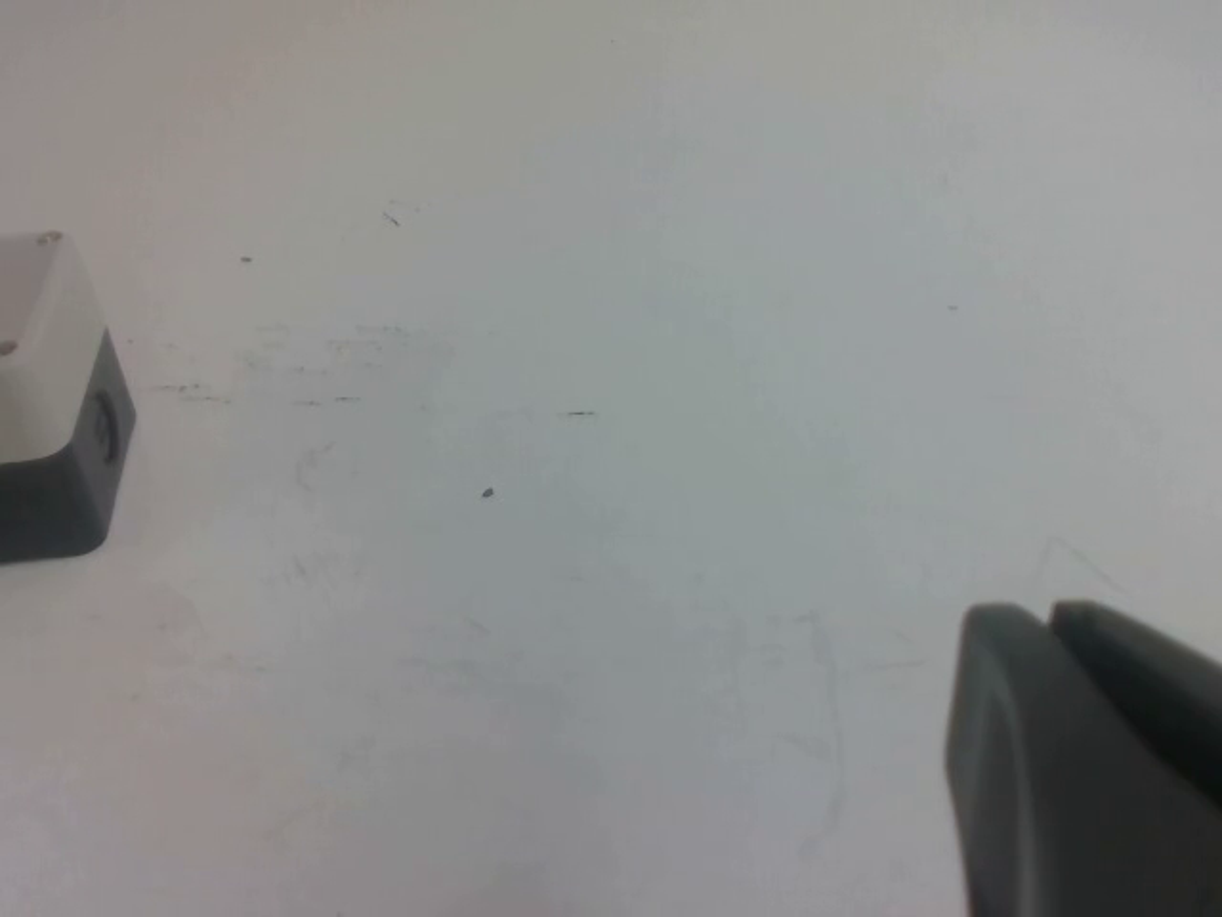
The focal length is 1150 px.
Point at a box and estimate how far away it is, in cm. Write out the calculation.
Location: (48, 400)
Edges: (67, 237), (67, 556)
Apparent span = 556 − 237 = 319 px
Actual span ≈ 9.0 cm
Depth = focal length × actual span ÷ apparent span = 1150 × 9.0 ÷ 319 = 32.4 cm
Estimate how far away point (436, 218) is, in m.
0.469
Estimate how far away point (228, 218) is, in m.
0.472
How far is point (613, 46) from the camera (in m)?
0.607
